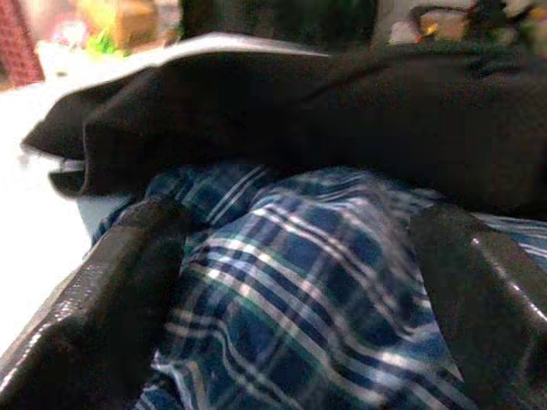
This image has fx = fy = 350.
Input: distance between the surface at column 444, row 319 and the surface at column 290, row 228? Answer in a sentence.
Output: The real-world distance between the surface at column 444, row 319 and the surface at column 290, row 228 is approximately 4.4 cm.
Input: Estimate the distance between the camera and the blue plaid shirt located at column 291, row 300. Answer in a sentence.
Output: The distance from the camera to the blue plaid shirt located at column 291, row 300 is 8.2 cm.
Input: Let me know the depth of the surface at column 119, row 353. Answer in a sentence.
Output: From where the picture was taken, the surface at column 119, row 353 is about 6.2 cm away.
